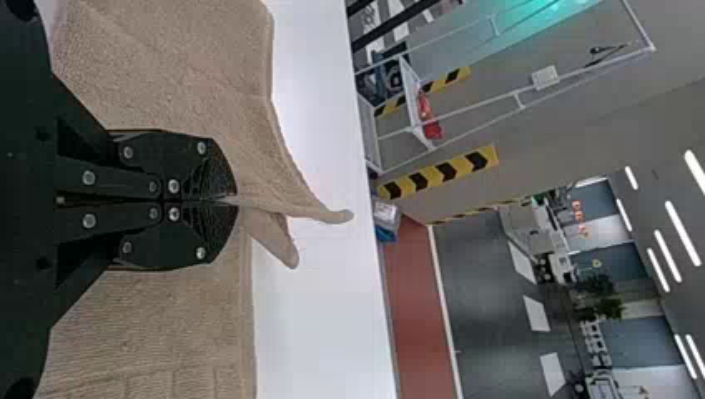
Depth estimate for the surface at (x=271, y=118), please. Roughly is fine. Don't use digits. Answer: thirty-eight centimetres
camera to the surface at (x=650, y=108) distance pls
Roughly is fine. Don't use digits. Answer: one hundred seventy-six centimetres
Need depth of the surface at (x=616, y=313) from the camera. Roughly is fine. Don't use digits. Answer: one thousand one hundred eighty-three centimetres
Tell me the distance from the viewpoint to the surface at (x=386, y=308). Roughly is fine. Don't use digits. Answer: two hundred twelve centimetres
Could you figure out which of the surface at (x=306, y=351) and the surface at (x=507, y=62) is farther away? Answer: the surface at (x=507, y=62)
